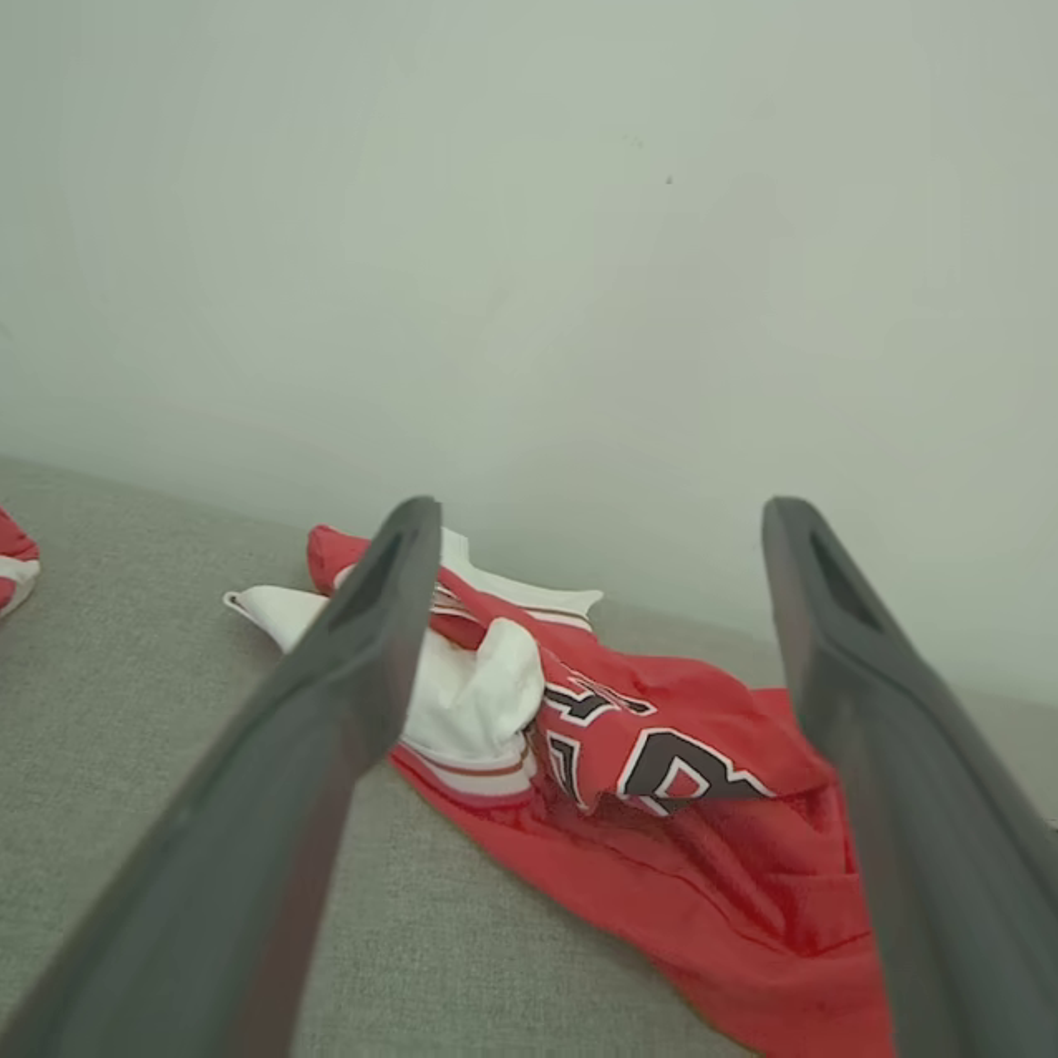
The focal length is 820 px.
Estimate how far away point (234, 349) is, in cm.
54.4
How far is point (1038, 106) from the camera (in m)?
0.541
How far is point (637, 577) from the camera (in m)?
0.653
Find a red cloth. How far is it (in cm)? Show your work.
Position in the image: (679, 833)
Edges: (585, 919), (760, 690)
Size in pixels = sqrt((760 - 585)^2 + (919 - 690)^2) = 288 px
Real size ≈ 11.0 cm
Depth = focal length * real size / size in pixels = 820 * 11.0 / 288 = 31.3 cm
